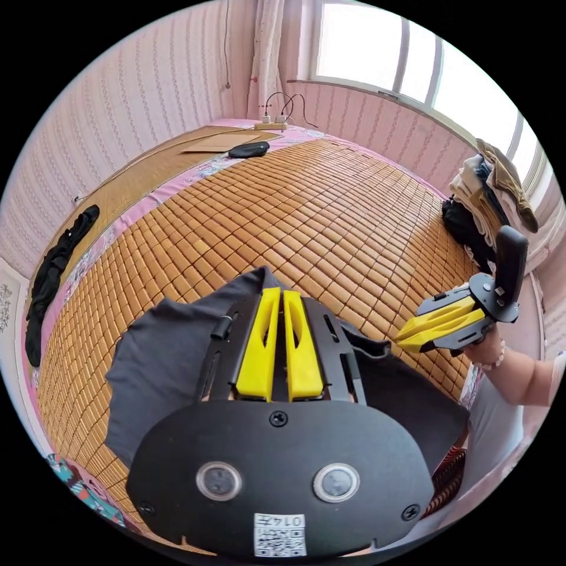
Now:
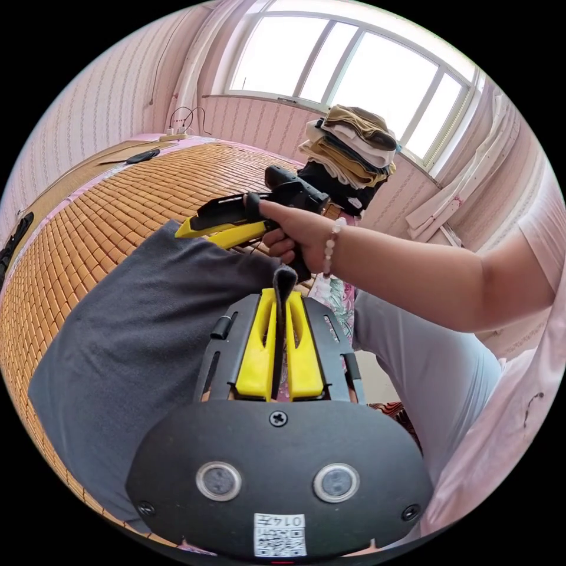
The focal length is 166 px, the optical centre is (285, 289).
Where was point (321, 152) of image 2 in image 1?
[479, 206]
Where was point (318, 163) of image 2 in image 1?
[467, 209]
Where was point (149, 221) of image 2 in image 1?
[331, 284]
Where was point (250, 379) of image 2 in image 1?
moved
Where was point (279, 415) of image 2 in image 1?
on the gripper
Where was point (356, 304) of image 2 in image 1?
[476, 385]
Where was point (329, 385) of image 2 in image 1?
on the gripper
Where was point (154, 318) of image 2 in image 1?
hidden
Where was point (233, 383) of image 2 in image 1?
on the gripper
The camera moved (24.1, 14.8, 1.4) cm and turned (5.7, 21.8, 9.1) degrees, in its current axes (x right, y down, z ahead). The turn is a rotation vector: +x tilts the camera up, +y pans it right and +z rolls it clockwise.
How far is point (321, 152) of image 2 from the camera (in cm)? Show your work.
Match in image 1: (479, 206)
Lens distortion: too large to triangulate
Depth ≈ 38.0 cm
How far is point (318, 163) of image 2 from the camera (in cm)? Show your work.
Match in image 1: (467, 209)
Lens distortion: too large to triangulate
Depth ≈ 44.6 cm
